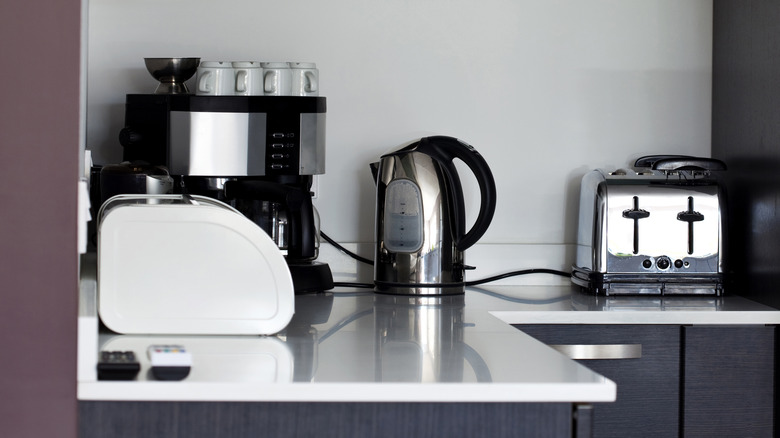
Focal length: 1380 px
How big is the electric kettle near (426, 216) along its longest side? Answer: 25 cm
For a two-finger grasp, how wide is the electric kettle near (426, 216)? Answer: 17 cm
